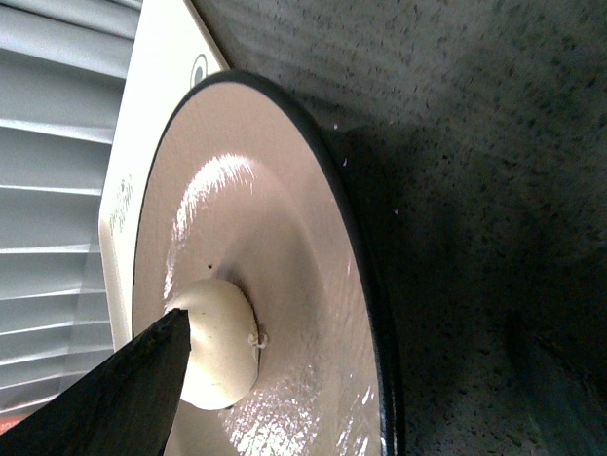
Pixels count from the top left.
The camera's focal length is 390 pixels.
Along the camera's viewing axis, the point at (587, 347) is 94 mm out.
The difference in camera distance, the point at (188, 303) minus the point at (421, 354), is 34 mm.
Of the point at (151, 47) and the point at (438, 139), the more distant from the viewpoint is the point at (151, 47).
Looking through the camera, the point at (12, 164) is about 563 mm away.
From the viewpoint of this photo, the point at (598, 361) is 92 mm away.
